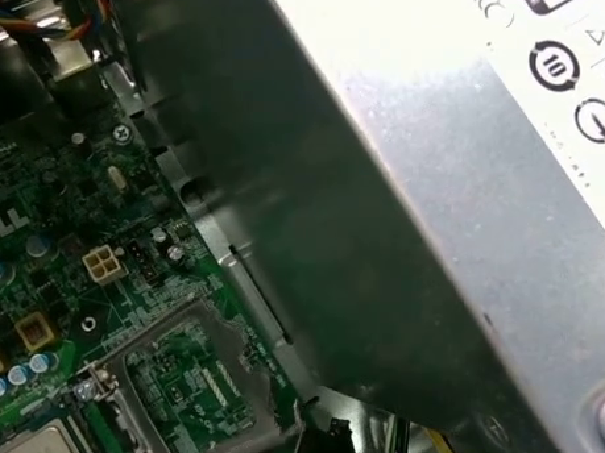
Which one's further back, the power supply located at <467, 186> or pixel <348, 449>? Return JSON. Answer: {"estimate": "pixel <348, 449>"}
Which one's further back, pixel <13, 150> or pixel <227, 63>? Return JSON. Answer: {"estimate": "pixel <13, 150>"}
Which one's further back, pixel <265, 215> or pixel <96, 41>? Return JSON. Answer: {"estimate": "pixel <96, 41>"}
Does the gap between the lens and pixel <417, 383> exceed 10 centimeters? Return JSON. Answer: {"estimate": false}
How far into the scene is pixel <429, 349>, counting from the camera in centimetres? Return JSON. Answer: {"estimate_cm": 7.3}
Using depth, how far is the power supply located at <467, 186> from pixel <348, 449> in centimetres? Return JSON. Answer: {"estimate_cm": 8.7}
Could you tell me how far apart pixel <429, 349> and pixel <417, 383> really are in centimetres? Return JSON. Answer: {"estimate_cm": 1.7}
